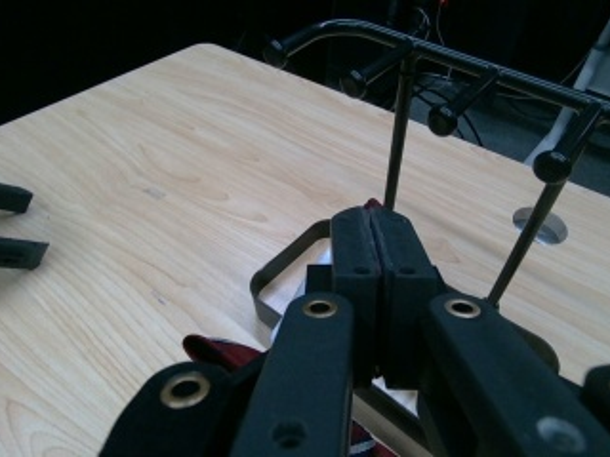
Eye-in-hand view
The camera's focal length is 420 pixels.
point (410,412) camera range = 234 mm.
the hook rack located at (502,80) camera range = 179 mm.
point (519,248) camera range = 227 mm.
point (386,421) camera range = 258 mm.
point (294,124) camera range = 493 mm.
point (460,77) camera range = 1818 mm.
